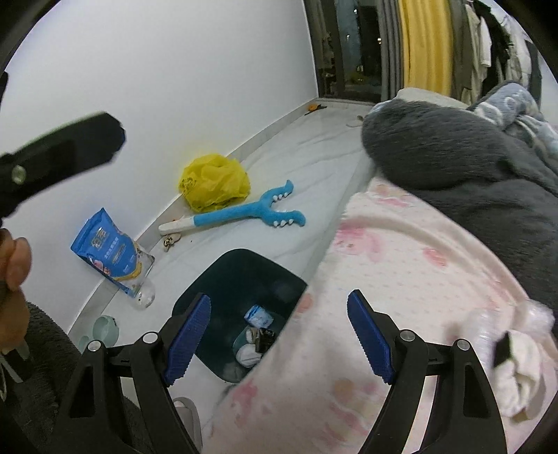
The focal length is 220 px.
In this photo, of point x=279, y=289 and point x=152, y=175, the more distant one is point x=152, y=175.
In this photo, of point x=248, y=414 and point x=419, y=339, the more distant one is point x=248, y=414.
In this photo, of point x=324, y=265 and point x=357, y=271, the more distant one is point x=324, y=265.
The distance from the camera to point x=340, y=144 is 125 cm.
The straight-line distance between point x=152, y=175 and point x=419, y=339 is 103 cm.
